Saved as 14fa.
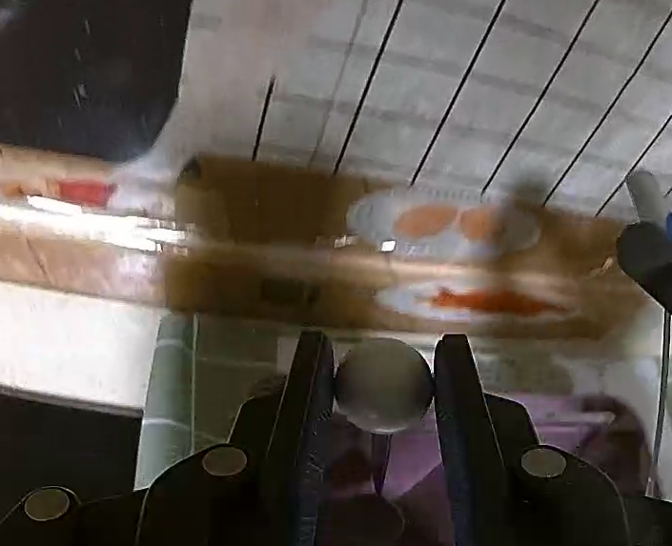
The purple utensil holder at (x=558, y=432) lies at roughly 24.9 centimeters from the camera.
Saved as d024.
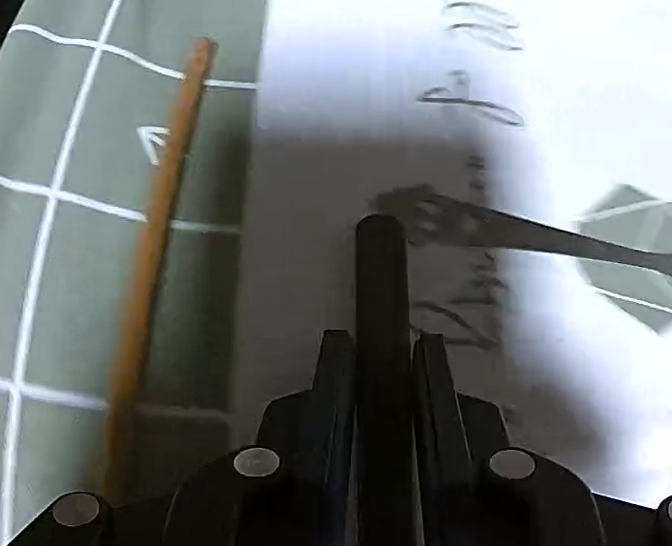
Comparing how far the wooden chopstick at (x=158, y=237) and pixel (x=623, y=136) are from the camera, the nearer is the wooden chopstick at (x=158, y=237).
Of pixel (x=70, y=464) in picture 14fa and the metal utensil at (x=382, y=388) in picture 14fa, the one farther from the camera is pixel (x=70, y=464) in picture 14fa.
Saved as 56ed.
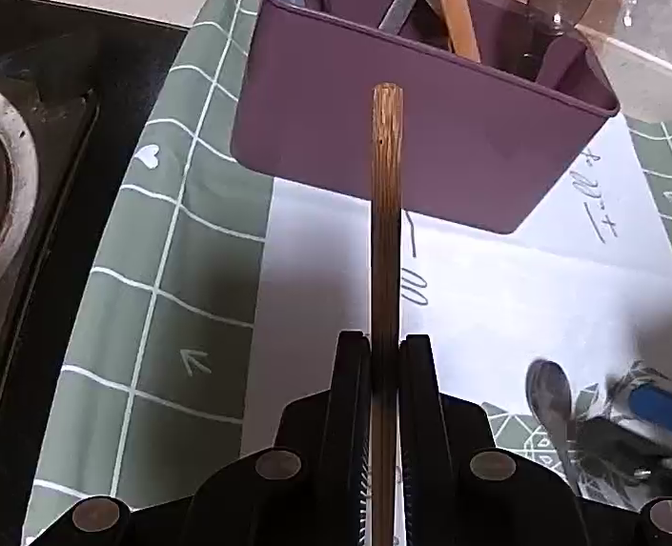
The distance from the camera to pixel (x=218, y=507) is 7.7 centimeters.
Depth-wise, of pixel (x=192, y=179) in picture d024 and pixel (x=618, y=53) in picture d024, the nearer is pixel (x=192, y=179) in picture d024.
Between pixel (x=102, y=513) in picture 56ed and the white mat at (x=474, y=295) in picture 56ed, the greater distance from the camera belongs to the white mat at (x=474, y=295) in picture 56ed.
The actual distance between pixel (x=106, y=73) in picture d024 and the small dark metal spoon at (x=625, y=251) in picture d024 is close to 15.9 centimeters.
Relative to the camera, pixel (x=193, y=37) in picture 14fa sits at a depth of 22.0 centimeters.
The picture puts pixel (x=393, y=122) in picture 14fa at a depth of 26.3 centimeters.
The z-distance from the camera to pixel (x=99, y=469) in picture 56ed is 20.2 centimeters.
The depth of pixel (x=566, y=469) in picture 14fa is 7.7 centimeters.
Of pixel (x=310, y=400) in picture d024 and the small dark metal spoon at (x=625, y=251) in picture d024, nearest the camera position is pixel (x=310, y=400) in picture d024.
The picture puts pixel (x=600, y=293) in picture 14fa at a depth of 38.0 centimeters.
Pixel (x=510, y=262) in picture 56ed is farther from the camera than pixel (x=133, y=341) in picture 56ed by 10.3 centimeters.
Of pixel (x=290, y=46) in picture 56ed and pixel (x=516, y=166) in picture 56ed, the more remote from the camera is pixel (x=516, y=166) in picture 56ed.
